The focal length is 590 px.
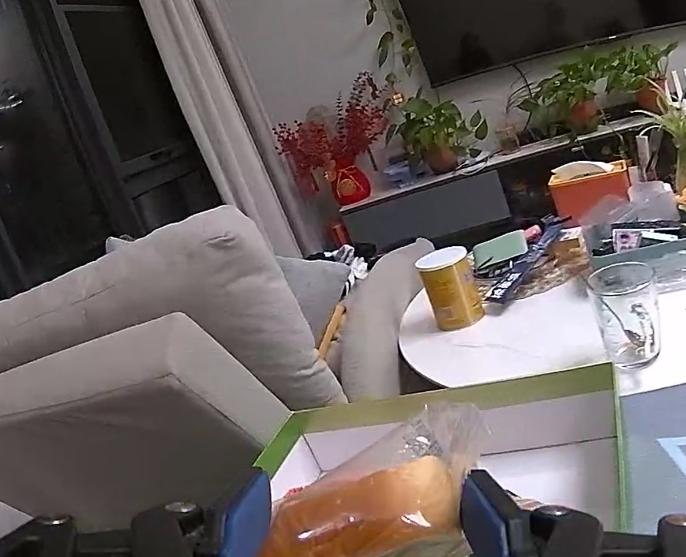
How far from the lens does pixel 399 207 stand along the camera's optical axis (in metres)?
2.39

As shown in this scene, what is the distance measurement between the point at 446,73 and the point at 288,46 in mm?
692

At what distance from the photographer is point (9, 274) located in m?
1.36

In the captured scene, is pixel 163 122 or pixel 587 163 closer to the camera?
pixel 587 163

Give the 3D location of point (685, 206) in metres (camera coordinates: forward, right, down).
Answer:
(0.856, 0.565, -0.134)

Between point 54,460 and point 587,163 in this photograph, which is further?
point 587,163

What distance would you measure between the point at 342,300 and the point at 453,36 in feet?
5.44

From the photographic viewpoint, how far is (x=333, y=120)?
2.51 metres

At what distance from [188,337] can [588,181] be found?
91.0cm

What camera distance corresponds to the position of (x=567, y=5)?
6.882 feet

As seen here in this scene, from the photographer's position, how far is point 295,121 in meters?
2.56

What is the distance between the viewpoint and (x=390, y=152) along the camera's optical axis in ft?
8.11

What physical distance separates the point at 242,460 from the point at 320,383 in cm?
15.0

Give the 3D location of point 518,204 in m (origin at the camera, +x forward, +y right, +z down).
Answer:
(2.290, 0.701, -0.307)

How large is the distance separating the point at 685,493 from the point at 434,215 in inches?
82.35

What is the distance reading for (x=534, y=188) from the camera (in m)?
2.26

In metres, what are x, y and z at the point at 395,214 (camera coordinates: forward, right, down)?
(2.405, 0.212, -0.266)

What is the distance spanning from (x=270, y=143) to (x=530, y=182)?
1093mm

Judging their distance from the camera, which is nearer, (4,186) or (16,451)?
(16,451)

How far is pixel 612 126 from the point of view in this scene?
2086mm

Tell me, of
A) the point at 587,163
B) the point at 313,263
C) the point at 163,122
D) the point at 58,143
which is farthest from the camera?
the point at 163,122

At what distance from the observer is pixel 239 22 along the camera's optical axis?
2.44 metres

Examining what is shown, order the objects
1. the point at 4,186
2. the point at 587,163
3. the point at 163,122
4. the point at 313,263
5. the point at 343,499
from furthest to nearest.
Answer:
1. the point at 163,122
2. the point at 4,186
3. the point at 587,163
4. the point at 313,263
5. the point at 343,499
